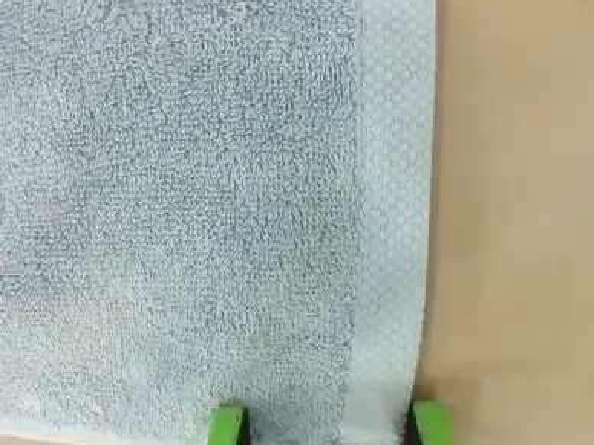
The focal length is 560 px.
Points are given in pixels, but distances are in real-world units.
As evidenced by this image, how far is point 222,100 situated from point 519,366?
4.10 inches

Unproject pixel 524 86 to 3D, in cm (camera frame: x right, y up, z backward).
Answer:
(5.4, 3.4, -12.3)

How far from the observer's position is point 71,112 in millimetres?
138

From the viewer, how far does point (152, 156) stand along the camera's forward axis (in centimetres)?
13.8

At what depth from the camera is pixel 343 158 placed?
0.13 metres

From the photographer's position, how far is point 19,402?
160mm

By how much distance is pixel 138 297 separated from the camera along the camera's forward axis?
146 mm

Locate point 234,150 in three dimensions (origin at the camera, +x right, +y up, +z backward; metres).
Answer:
(-0.015, 0.018, -0.135)

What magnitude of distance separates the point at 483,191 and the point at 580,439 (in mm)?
83

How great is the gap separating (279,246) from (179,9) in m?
0.06

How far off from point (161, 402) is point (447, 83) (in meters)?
0.12

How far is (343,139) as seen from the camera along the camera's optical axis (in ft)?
0.43

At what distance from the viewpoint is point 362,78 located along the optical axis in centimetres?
12.8

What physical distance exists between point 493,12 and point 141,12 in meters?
0.09

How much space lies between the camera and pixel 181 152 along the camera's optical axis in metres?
0.14

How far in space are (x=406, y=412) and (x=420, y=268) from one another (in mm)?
42

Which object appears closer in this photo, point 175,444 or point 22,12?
point 22,12

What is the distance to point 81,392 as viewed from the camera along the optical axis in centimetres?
15.6

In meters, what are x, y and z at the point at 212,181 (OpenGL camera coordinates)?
(-0.021, 0.010, -0.138)
